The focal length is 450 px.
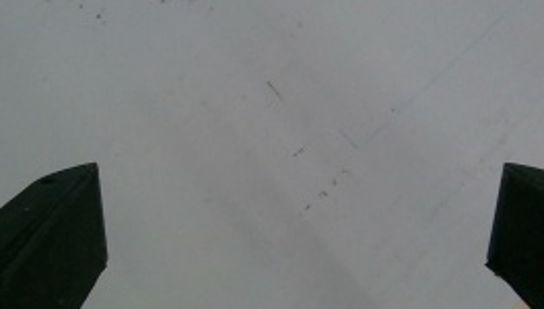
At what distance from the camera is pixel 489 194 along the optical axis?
26.3cm

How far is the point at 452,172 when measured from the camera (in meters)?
0.26

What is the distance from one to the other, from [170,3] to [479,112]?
199mm

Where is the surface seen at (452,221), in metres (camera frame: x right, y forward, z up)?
(0.102, 0.258, -0.038)

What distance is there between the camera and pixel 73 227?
0.08 meters

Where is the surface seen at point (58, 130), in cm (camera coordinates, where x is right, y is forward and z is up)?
(-12.5, 25.7, 1.4)

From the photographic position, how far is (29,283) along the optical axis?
0.215 feet

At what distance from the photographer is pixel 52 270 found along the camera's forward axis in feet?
0.24

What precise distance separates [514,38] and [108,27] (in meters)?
0.25

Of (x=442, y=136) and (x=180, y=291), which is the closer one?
(x=180, y=291)

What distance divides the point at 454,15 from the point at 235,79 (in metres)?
0.14

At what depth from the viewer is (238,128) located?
26.2 cm

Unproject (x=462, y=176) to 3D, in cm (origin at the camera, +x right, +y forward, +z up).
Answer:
(11.0, 26.4, -1.3)

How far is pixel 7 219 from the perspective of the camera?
0.231ft

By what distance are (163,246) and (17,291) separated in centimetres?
18.9

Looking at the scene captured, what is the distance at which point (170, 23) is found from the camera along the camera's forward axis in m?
0.27

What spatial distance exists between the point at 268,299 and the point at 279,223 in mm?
42

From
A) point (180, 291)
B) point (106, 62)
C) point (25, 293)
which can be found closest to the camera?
point (25, 293)

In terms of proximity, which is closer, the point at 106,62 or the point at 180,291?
the point at 180,291

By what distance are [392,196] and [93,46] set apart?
199mm

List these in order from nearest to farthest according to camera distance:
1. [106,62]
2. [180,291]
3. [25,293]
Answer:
[25,293], [180,291], [106,62]

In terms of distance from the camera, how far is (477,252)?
0.26 meters

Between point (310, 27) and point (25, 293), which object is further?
point (310, 27)
